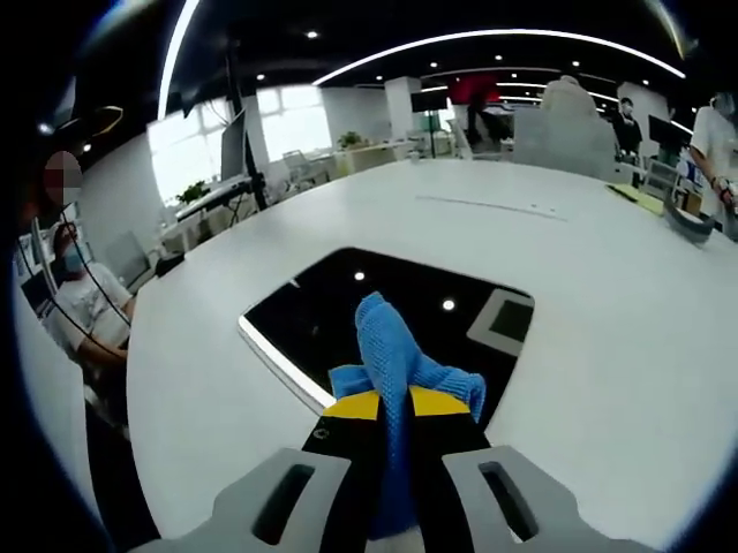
What is the depth value of the blue cleaning cloth located at x=394, y=351?
A. 0.064 m
B. 0.118 m
Answer: B
Could you check if the white table located at x=577, y=334 is closer to the camera than 0.3 m?
A. No
B. Yes
Answer: B
Estimate the distance between the camera and the spot at pixel x=356, y=413.
A. 0.081 m
B. 0.037 m
Answer: A
Which one is closer up, the spot at pixel x=258, y=135 or the spot at pixel x=396, y=248?
A. the spot at pixel x=396, y=248
B. the spot at pixel x=258, y=135
Answer: A
Please determine how far apart the spot at pixel x=325, y=128 and the white table located at x=577, y=334 are.
A. 10.684 m
B. 6.037 m
C. 18.908 m
Answer: B
Depth of the spot at pixel x=452, y=180 from the viewer?
A. 0.571 m
B. 2.658 m
C. 1.232 m
Answer: A
How far back from the lens is the spot at pixel x=196, y=350?
A. 0.364 m
B. 0.714 m
C. 0.095 m
D. 0.186 m
Answer: D
Measure the straight-line distance from the spot at pixel x=258, y=135 to the blue cleaning cloth located at x=394, y=351.
A. 1.433 m
B. 3.455 m
C. 5.365 m
D. 2.226 m
Answer: C
